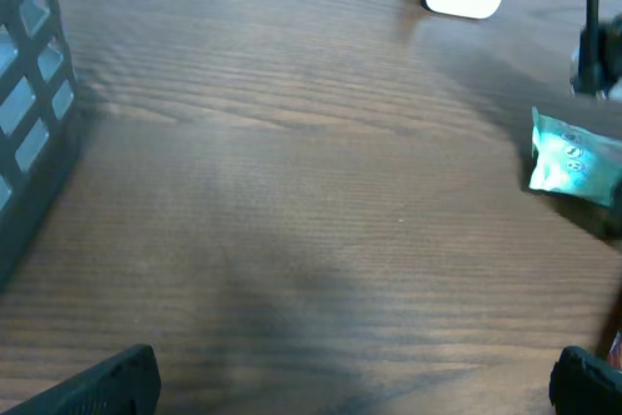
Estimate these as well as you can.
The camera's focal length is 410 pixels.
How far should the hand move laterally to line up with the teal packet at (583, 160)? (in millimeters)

About 164 millimeters right.

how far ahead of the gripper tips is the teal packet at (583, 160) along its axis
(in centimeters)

Still 20.6 centimeters.

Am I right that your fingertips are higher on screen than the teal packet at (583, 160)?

No.

